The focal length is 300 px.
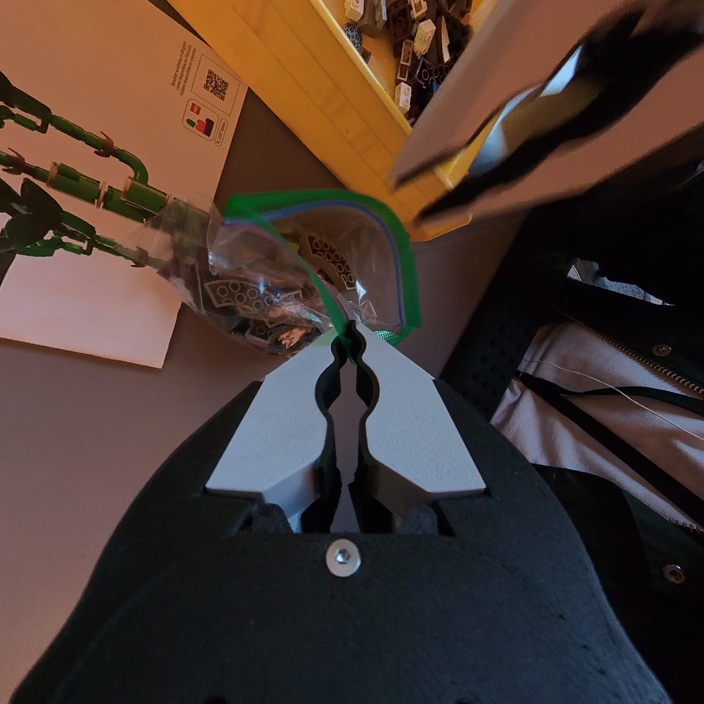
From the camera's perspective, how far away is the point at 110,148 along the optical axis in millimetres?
164

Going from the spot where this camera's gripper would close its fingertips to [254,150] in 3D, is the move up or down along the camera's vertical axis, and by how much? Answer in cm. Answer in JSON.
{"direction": "up", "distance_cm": 12.1}

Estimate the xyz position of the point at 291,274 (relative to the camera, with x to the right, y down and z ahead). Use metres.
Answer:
(-0.027, -0.035, 0.133)

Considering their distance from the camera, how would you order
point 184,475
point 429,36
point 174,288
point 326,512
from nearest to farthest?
point 184,475 → point 174,288 → point 429,36 → point 326,512

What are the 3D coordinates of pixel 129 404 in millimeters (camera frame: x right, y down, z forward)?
(-147, 34, 194)

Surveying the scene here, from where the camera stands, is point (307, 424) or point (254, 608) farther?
point (307, 424)

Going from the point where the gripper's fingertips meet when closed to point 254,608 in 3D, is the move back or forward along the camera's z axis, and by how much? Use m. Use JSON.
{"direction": "back", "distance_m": 0.108}

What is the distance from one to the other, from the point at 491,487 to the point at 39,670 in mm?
80

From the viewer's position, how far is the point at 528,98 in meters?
0.137

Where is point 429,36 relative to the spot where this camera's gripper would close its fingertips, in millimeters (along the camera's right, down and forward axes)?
(57, -213, 60)

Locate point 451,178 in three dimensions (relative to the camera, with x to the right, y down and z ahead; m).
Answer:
(0.072, -0.125, 0.212)

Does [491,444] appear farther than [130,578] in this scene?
Yes

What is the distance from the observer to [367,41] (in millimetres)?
216

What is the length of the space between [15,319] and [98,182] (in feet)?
0.287

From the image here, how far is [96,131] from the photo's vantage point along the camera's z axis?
0.161m

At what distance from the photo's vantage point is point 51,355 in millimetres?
171

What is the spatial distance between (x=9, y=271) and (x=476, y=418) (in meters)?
0.235

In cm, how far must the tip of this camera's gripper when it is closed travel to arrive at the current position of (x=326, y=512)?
22.4

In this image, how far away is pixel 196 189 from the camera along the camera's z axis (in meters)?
0.187

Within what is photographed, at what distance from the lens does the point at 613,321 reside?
32.8 centimetres

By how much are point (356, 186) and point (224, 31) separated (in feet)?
0.342

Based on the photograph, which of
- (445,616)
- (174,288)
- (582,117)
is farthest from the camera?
(174,288)

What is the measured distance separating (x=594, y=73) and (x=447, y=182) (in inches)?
2.69

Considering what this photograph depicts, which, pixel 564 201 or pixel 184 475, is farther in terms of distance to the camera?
pixel 564 201

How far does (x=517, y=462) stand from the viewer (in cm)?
7.0

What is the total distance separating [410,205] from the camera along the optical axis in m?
0.199

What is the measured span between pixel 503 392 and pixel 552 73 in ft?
1.078
